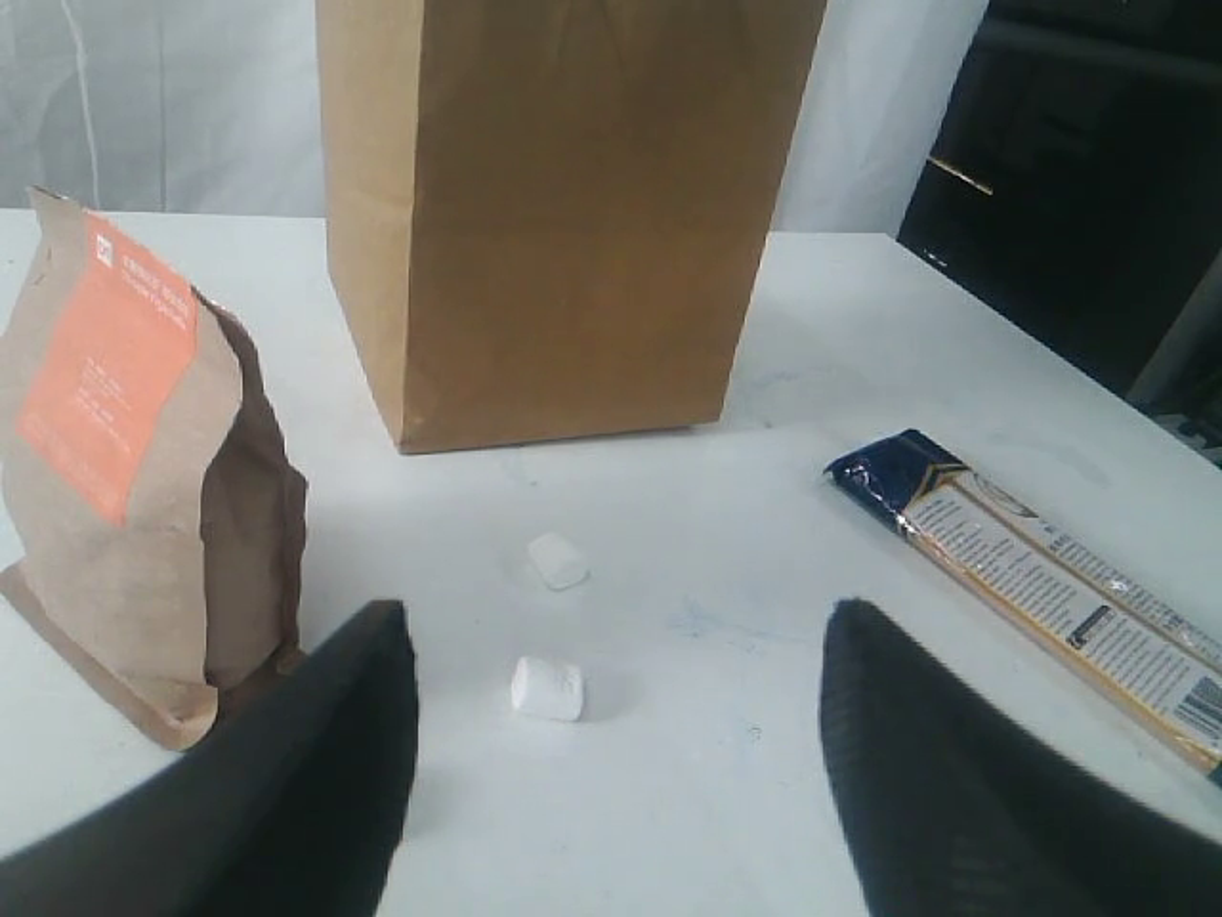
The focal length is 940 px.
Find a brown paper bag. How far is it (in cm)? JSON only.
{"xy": [564, 201], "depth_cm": 47.2}
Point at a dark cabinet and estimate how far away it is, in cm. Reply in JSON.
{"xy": [1089, 172], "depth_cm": 232.7}
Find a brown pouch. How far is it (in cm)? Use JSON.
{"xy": [142, 490], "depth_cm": 29.8}
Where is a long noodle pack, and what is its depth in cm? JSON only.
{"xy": [1049, 595], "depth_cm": 51.9}
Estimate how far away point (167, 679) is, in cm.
34.1
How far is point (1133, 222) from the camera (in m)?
2.267
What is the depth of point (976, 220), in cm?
259.6
